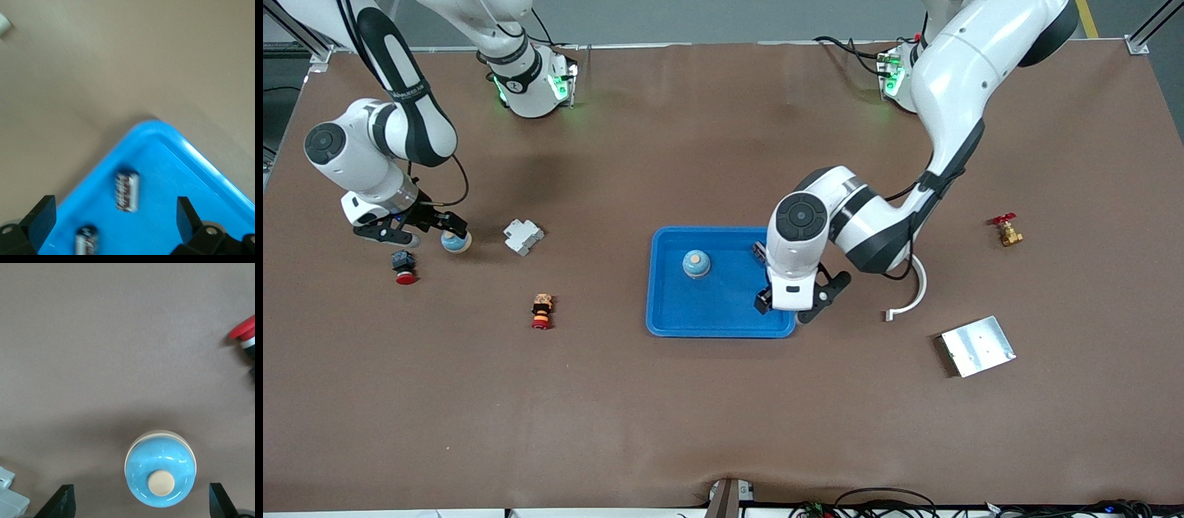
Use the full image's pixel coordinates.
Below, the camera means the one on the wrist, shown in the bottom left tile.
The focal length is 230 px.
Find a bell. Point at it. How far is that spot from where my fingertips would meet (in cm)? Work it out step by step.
Where the fingertips would meet: pixel (141, 488), depth ~ 16.4 cm
Bell: pixel (161, 475), depth ~ 17.1 cm
Forward = object depth - fingertip depth = 17.1 - 16.4 = 0.7 cm
Right of the fingertips ~ 1.4 cm
Down from the fingertips ~ -0.7 cm
Total distance = sqrt(forward**2 + right**2 + down**2) = sqrt(0.7**2 + 1.4**2 + (-0.7)**2) = 1.7 cm
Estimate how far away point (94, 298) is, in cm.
19.6
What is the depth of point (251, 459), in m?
0.21
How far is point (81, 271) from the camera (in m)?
0.19
